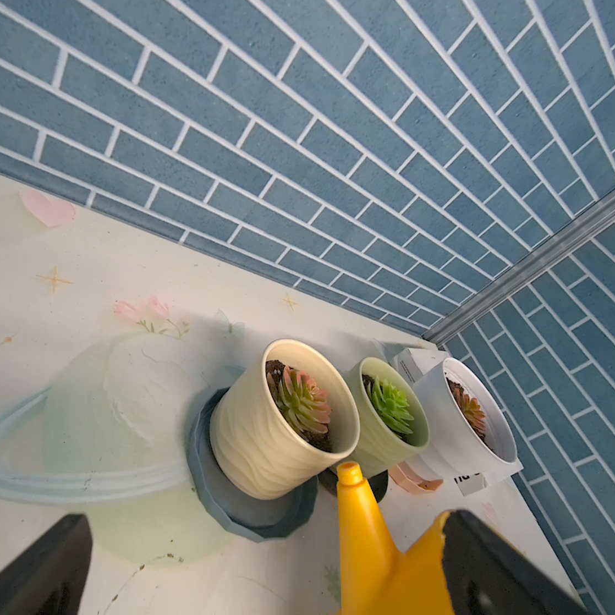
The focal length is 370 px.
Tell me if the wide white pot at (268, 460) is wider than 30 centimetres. No
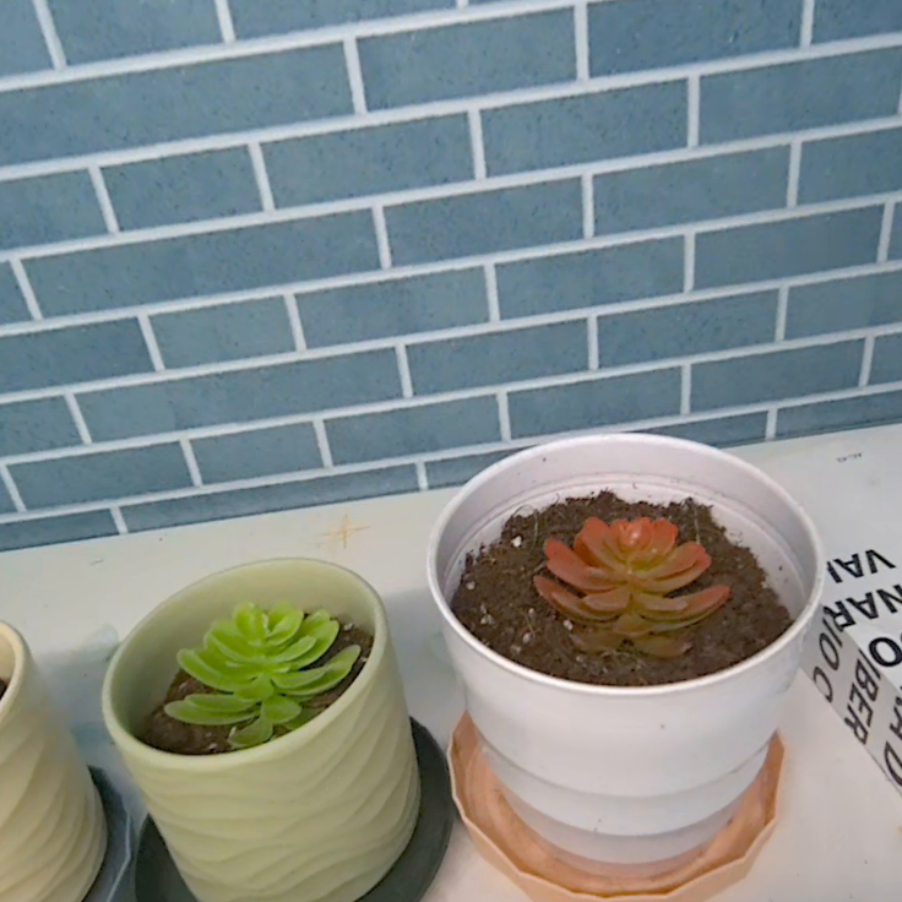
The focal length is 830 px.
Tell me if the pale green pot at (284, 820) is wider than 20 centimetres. No
